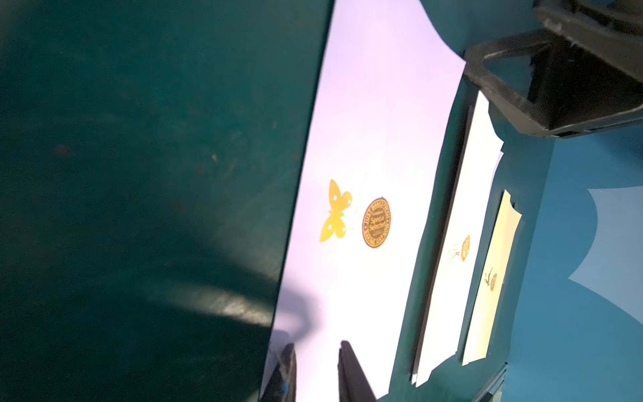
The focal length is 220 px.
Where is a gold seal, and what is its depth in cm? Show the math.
Pixel: (376, 225)
Edges: (374, 247), (378, 198)
Size in the image = sqrt((378 - 374)^2 + (247 - 198)^2) = 49 px
Actual size: about 2.5 cm
Distance from the camera = focal length * actual size / size in the image = 220 * 2.5 / 49 = 11.2 cm
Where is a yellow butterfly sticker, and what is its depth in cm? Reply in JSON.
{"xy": [340, 200], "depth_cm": 9.9}
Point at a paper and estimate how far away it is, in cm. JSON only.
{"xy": [507, 219], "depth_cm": 32.2}
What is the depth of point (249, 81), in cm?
6.8
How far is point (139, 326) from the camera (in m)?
0.060
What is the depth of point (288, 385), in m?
0.075
